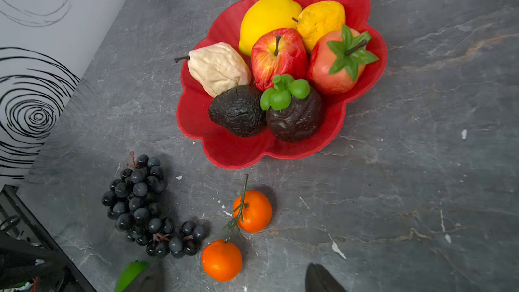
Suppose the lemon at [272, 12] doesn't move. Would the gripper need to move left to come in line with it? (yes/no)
no

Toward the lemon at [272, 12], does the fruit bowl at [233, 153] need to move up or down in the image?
up

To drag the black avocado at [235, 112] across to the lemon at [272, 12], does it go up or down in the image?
up

